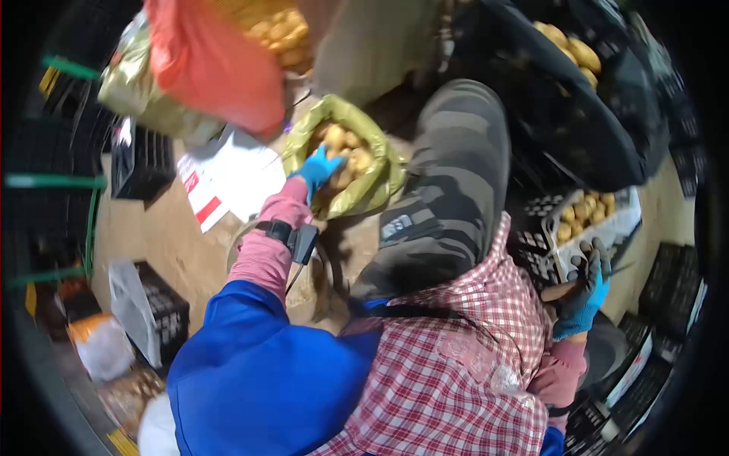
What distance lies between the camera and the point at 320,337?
19.1cm

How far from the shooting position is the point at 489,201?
28.3 centimetres

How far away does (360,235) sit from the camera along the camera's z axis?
2.380ft

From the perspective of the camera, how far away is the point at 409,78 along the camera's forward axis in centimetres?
59.7

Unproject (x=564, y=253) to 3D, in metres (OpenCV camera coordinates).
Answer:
(0.625, 0.089, 0.491)

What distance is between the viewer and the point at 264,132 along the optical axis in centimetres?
77.2

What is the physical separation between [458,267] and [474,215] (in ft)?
0.270

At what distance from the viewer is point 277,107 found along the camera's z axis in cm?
73.1

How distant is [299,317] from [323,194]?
0.448 metres

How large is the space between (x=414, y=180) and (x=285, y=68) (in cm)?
67.7

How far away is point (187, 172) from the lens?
0.853 m

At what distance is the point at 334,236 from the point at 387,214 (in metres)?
0.410

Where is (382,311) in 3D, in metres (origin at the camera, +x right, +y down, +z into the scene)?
(0.045, 0.156, 0.399)

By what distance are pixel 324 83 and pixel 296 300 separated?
2.324ft

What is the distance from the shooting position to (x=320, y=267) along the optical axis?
2.516 feet

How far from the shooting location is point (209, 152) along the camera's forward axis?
0.821 metres

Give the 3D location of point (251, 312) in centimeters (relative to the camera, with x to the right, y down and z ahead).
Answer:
(-10.9, 9.1, 21.0)
